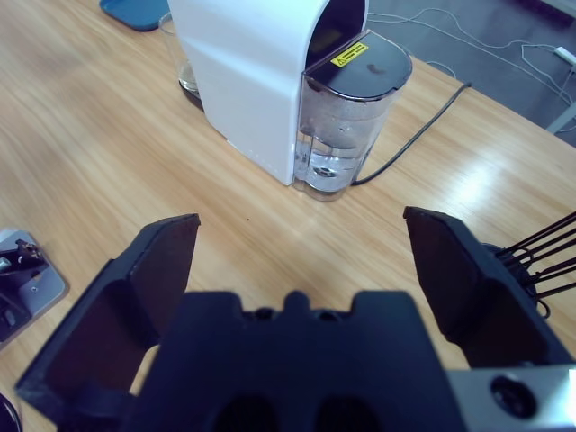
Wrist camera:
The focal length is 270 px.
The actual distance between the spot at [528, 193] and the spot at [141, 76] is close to 66.1 cm.
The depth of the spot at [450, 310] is 8.4 cm.
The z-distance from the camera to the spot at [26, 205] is 33.6 cm.
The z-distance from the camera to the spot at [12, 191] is 34.4 cm.
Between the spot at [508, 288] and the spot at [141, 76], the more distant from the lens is the spot at [141, 76].
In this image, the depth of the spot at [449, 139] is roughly 44.4 cm.
